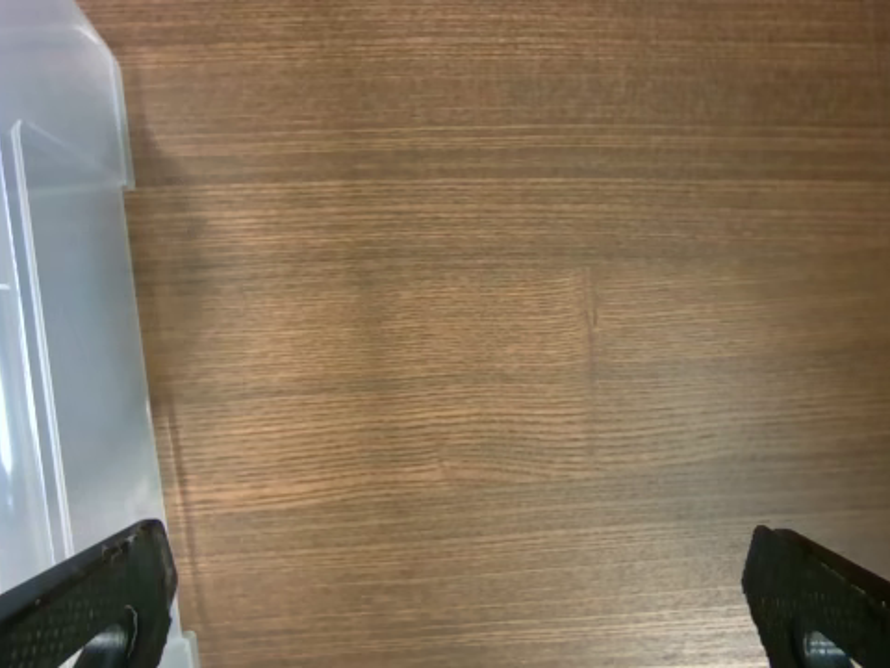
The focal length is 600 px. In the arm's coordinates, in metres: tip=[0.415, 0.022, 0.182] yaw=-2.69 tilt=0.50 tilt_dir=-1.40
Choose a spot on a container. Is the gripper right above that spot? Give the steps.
Container: at (21, 65)
Spot straight below the gripper: (417, 425)
Offset right in the picture ≈ -0.116 m
Offset up in the picture ≈ 0.111 m
Picture right, in the arm's axes = (cos(yaw), sin(yaw)) = (cos(-2.69), sin(-2.69)) = (-0.900, -0.436)
Picture up, in the arm's axes = (-sin(yaw), cos(yaw)) = (0.436, -0.900)
Move = offset right × picture right + offset up × picture up = -0.116 × (-0.900, -0.436) + 0.111 × (0.436, -0.900) = (0.153, -0.049) m
New position = tip + move = (0.415, 0.022) + (0.153, -0.049) = (0.568, -0.027) m
Length of the move = √(0.153² + (-0.049)²) = 0.161 m
Lined up (within 0.02 m)? 0.161 ≥ 0.02, so no
